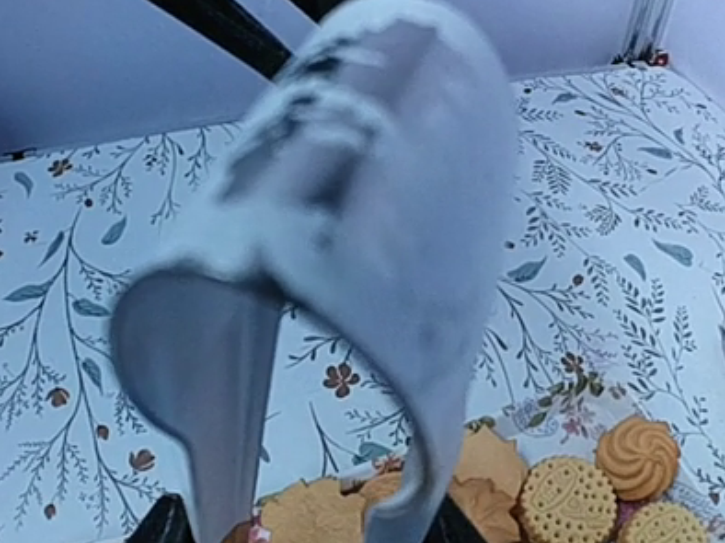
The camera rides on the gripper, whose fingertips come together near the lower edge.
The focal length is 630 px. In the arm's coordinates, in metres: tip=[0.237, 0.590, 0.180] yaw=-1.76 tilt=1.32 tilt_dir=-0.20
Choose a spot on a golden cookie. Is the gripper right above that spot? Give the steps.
Golden cookie: at (665, 536)
Going straight down, the gripper lands: below the picture
Error right in the picture ≈ 0.162 m
Error up in the picture ≈ 0.029 m
Picture right, in the arm's axes = (cos(yaw), sin(yaw)) = (cos(-1.76), sin(-1.76)) = (-0.188, -0.982)
Picture up, in the arm's axes = (-sin(yaw), cos(yaw)) = (0.982, -0.188)
Move = error right * picture right + error up * picture up = 0.162 * (-0.188, -0.982) + 0.029 * (0.982, -0.188) = (-0.002, -0.165) m
New position = tip + move = (0.237, 0.590) + (-0.002, -0.165) = (0.235, 0.425) m
Length of the move = sqrt((-0.002)^2 + (-0.165)^2) = 0.165 m
Lined up (within 0.02 m)? 0.165 >= 0.02, so no
